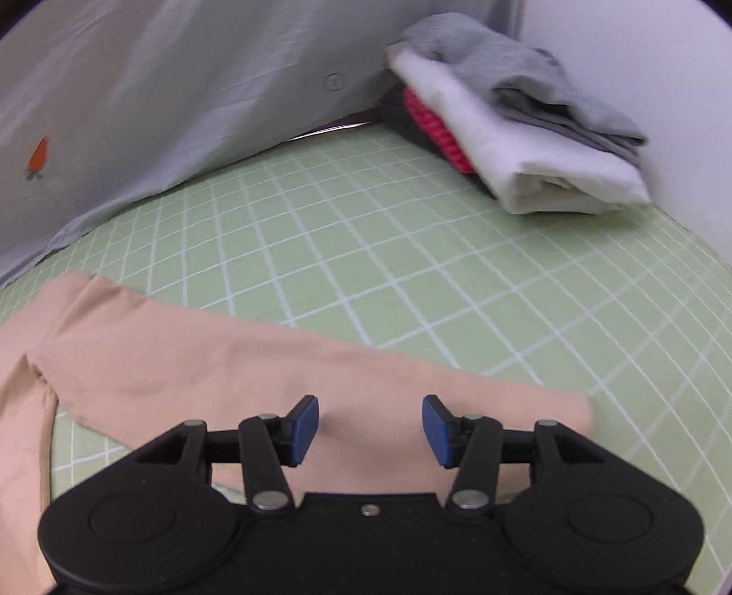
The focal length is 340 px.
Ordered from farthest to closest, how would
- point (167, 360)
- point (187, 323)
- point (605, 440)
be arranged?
point (187, 323), point (167, 360), point (605, 440)

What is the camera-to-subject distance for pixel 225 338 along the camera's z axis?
216 mm

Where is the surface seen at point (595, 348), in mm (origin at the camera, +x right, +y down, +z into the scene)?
(151, 21, 197)

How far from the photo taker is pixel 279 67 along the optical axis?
0.32 m

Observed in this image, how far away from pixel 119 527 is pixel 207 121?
0.45 metres

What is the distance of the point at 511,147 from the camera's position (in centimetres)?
22.9

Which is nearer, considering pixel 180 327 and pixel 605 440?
pixel 605 440

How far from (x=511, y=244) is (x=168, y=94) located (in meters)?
0.42

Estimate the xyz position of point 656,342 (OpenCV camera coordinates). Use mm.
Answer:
(217, 19, 195)

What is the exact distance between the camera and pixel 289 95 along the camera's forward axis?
0.36 meters

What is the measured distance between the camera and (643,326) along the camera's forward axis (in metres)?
0.21

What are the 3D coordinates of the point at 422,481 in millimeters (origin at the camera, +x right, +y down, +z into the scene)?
(23, 78, 147)

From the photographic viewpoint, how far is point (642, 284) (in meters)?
0.24

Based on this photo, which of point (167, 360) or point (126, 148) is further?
point (126, 148)

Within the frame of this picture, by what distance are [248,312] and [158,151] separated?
0.31 m

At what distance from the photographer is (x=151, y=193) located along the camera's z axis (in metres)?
0.37

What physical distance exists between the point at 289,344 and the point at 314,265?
0.08 m

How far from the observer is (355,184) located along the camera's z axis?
1.232 ft

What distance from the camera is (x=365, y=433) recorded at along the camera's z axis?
168 millimetres

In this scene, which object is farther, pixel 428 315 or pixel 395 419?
pixel 428 315

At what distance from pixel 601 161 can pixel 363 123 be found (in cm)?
36.2

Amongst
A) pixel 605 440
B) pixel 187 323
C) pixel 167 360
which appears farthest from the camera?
pixel 187 323

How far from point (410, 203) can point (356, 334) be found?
0.18 meters
